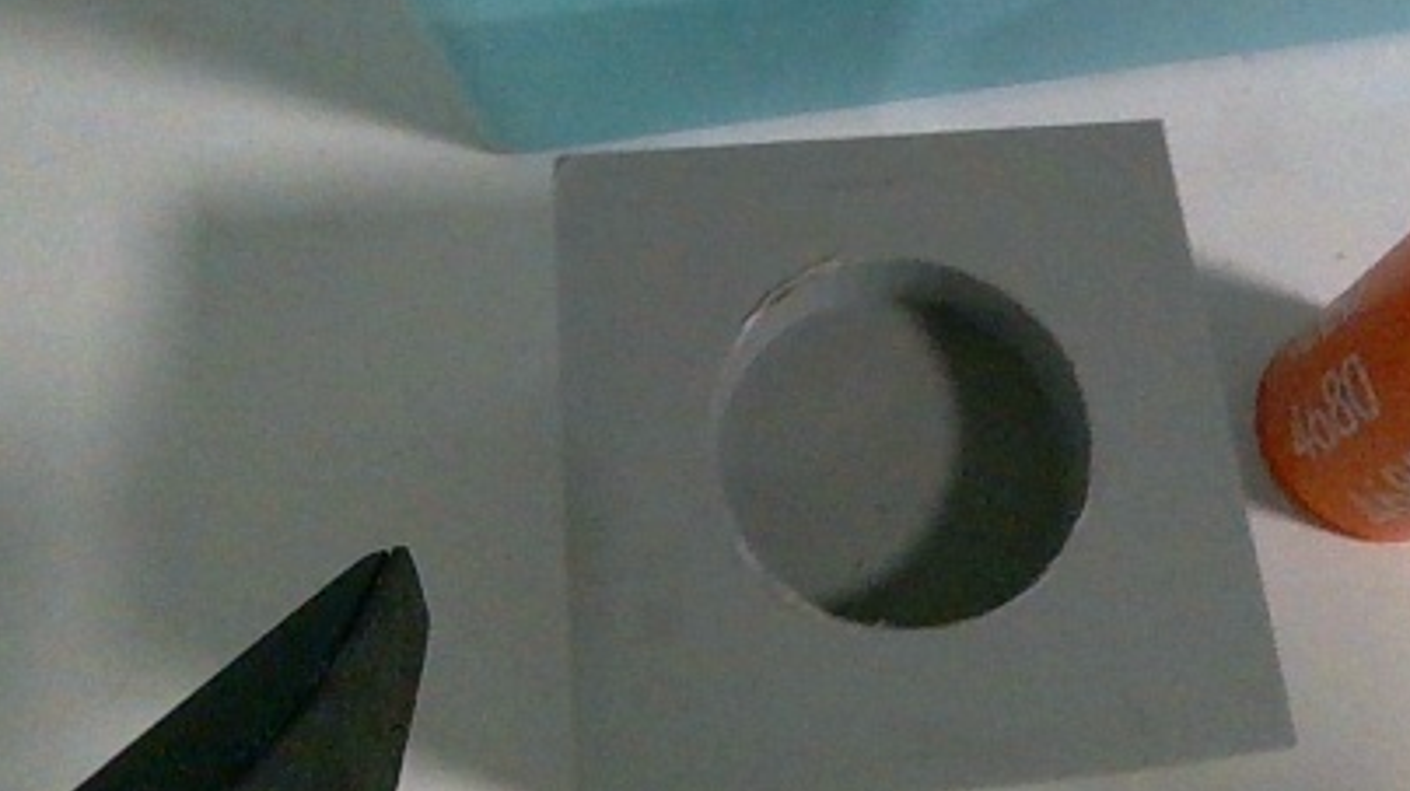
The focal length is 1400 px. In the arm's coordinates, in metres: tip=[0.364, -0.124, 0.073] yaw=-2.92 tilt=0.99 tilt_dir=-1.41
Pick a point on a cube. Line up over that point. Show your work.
Cube: at (907, 467)
Spot straight below the gripper: (841, 728)
Offset right in the image ~ 0.010 m
Offset up in the image ~ 0.038 m
Image right, in the arm's axes = (cos(yaw), sin(yaw)) = (cos(-2.92), sin(-2.92)) = (-0.976, -0.220)
Image up, in the arm's axes = (-sin(yaw), cos(yaw)) = (0.220, -0.976)
Move = offset right * image right + offset up * image up = 0.010 * (-0.976, -0.220) + 0.038 * (0.220, -0.976) = (-0.001, -0.039) m
Goal = tip + move = (0.364, -0.124) + (-0.001, -0.039) = (0.363, -0.163) m
Length of the move = sqrt((-0.001)**2 + (-0.039)**2) = 0.039 m
Already lined up (within 0.02 m)? 0.039 >= 0.02, so no
